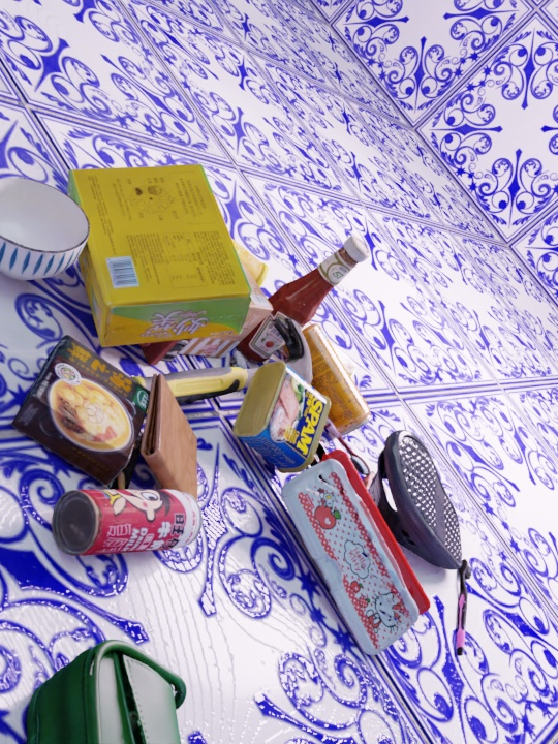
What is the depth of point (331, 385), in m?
1.214
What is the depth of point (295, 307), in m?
1.157
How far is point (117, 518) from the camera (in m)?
0.784
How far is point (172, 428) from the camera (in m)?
0.902
